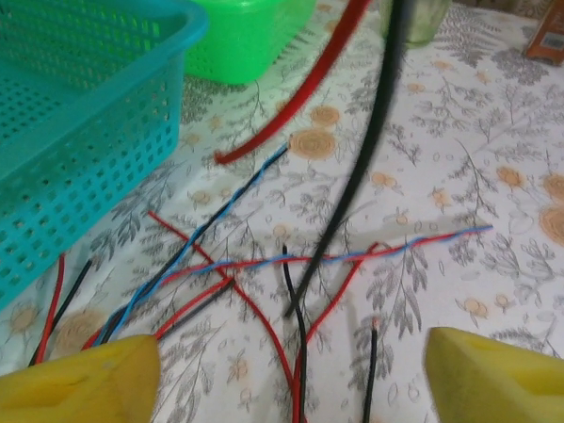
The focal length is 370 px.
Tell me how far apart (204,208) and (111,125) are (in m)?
0.09

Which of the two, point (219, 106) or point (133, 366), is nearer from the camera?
point (133, 366)

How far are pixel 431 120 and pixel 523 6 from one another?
33.1cm

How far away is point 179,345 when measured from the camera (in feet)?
0.69

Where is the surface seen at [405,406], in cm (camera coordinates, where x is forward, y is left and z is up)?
(19.0, -6.5, -10.3)

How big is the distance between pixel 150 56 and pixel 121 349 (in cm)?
17.1

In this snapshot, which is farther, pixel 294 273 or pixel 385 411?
pixel 294 273

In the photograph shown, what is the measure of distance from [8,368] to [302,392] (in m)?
0.16

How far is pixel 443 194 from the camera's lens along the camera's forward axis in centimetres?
28.2

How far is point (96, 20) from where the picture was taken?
0.929 feet

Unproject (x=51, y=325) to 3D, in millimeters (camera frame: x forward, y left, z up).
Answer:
(214, 136, -67)

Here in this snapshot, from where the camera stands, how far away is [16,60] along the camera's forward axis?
367 mm

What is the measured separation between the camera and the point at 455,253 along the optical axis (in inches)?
9.79

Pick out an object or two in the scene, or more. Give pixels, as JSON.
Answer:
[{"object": "black cable", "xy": [376, 121]}, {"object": "red cable", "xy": [300, 92]}]

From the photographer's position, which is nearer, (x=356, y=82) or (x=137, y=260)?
(x=137, y=260)

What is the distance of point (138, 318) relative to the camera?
0.724ft

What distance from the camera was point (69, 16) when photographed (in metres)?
0.30

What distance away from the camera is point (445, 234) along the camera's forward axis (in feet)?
0.84
